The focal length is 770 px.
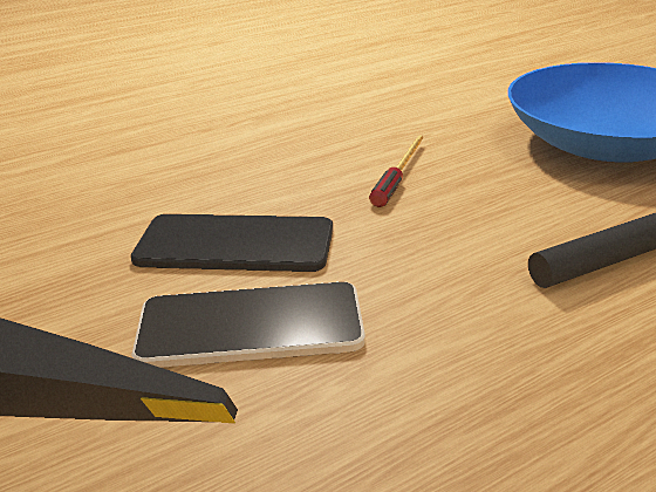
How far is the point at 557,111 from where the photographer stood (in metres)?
0.765

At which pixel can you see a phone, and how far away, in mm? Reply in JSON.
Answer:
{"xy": [250, 325], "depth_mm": 490}

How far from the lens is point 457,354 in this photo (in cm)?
47.0

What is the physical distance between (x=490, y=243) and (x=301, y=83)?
40.0cm

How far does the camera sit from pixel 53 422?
0.434m

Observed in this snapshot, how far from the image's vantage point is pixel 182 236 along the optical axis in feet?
1.934

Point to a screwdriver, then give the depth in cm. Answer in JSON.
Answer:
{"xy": [391, 178], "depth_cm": 64.3}

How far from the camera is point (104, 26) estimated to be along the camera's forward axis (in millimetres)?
1148

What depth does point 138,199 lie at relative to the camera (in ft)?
2.172

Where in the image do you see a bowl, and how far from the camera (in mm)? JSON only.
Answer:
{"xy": [617, 109], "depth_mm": 768}

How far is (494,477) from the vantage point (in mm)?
387

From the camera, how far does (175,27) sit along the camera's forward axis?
3.701 ft

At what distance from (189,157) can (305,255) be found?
0.228 meters

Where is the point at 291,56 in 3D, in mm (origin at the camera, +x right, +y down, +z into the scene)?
(-47, -242, 988)

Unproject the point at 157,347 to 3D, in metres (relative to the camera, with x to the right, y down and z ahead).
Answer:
(-0.104, 0.062, 0.475)

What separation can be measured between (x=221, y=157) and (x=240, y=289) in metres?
0.238
